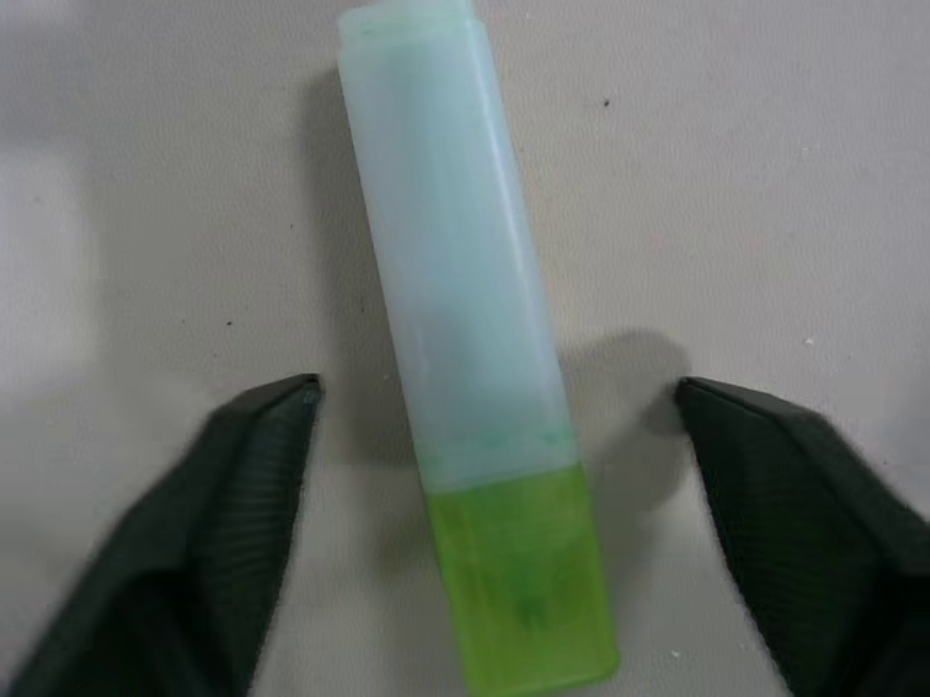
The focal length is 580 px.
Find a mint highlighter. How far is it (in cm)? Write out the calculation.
Position in the image: (465, 349)
Opposite edges: (397, 362), (550, 328)
Apparent size = √((550 - 397)² + (362 - 328)²) = 157 px
True size ≈ 2.4 cm
Distance = focal length × true size / apparent size = 580 × 2.4 / 157 = 8.9 cm
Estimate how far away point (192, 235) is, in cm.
9.9
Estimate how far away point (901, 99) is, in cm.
9.8
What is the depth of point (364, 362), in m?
0.10
